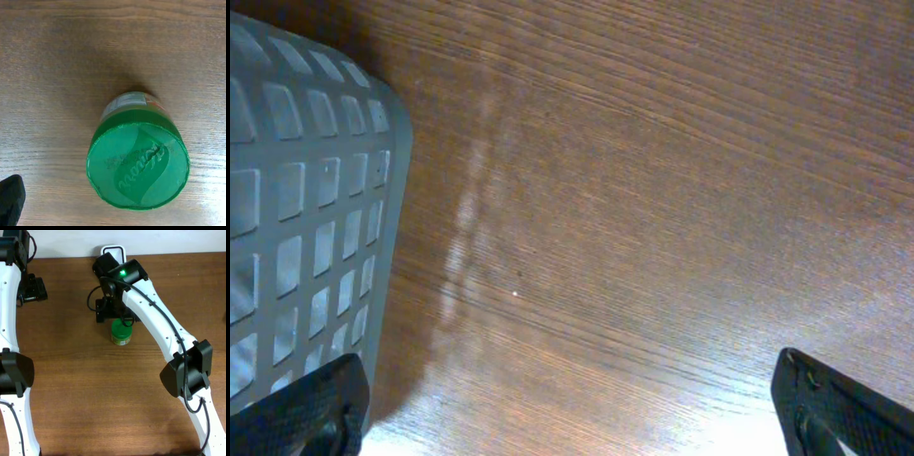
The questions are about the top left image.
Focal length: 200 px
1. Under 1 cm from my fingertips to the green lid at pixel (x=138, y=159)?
no
